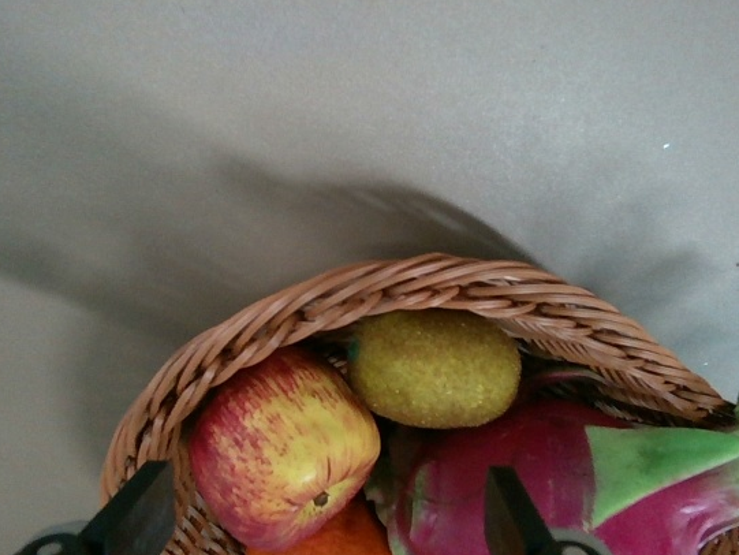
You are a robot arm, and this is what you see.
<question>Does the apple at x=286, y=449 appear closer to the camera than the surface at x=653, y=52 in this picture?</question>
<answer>Yes.</answer>
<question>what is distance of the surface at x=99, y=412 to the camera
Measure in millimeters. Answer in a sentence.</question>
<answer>From the lens, the surface at x=99, y=412 is about 249 millimeters away.</answer>
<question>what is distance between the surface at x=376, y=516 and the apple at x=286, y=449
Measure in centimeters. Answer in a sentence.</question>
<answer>Going straight from the surface at x=376, y=516 to the apple at x=286, y=449 covers 8.2 centimeters.</answer>
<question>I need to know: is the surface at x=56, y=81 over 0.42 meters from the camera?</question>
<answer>No.</answer>
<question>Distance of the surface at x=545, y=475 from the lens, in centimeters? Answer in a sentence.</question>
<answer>The depth of the surface at x=545, y=475 is 18.5 centimeters.</answer>
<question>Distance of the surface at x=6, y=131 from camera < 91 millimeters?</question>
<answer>No.</answer>
